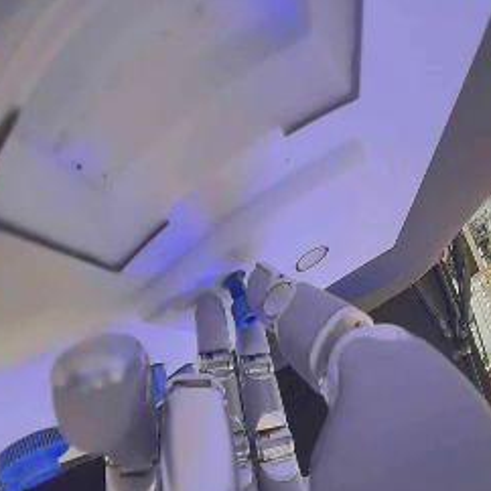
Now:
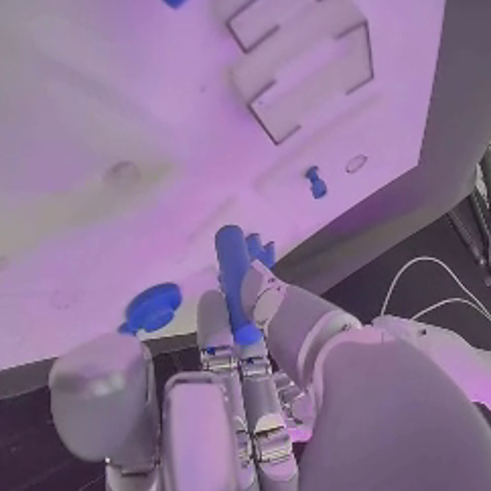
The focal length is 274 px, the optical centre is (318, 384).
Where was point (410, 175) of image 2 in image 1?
[382, 257]
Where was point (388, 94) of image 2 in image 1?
[375, 151]
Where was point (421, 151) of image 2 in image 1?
[400, 232]
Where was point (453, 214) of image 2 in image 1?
[418, 285]
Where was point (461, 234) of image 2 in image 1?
[427, 305]
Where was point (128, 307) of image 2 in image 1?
[3, 461]
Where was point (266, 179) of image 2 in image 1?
[158, 302]
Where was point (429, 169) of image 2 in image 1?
[404, 248]
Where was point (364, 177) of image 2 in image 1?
[323, 271]
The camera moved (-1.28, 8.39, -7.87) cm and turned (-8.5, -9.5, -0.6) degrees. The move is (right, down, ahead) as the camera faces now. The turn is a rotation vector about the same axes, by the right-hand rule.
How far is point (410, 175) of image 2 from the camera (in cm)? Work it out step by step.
Match in image 1: (382, 257)
Lens distortion: too large to triangulate
Depth ≈ 32.6 cm
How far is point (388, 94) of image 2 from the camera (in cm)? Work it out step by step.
Match in image 1: (375, 151)
Lens distortion: too large to triangulate
Depth ≈ 16.3 cm
